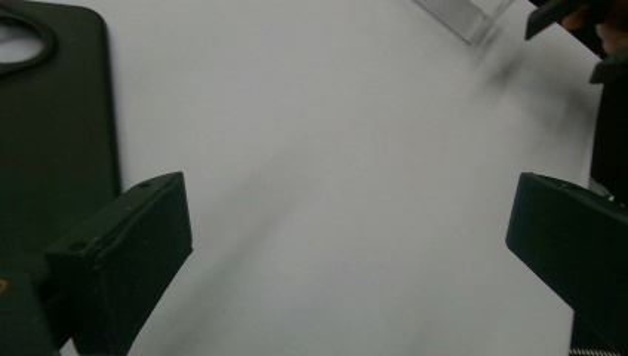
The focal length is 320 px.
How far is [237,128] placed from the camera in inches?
7.62

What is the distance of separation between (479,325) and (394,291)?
0.060 meters

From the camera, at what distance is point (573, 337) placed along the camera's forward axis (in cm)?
22.0

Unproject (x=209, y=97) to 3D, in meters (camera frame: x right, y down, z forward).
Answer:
(-0.064, -0.050, 0.196)

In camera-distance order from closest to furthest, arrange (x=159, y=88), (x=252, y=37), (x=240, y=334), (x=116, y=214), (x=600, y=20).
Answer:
(x=116, y=214) → (x=240, y=334) → (x=159, y=88) → (x=252, y=37) → (x=600, y=20)

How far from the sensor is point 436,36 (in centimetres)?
32.9

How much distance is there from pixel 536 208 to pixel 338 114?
15.9 cm

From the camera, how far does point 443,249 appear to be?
20.9 cm

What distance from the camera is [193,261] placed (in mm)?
151

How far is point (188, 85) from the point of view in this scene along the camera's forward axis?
0.639 ft

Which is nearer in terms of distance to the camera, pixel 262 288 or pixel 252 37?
pixel 262 288

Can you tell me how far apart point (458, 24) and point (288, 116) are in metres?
0.264

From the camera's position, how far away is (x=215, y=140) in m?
0.184

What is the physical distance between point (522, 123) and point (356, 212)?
0.742 feet

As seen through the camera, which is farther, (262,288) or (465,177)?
(465,177)

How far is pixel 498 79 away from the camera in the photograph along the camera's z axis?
336mm

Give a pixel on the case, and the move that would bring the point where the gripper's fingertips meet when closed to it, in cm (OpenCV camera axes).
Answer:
[51,126], offset (-13.0, -3.1, 3.3)

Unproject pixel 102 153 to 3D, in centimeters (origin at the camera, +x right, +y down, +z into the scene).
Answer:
(-9.9, -1.2, 14.9)
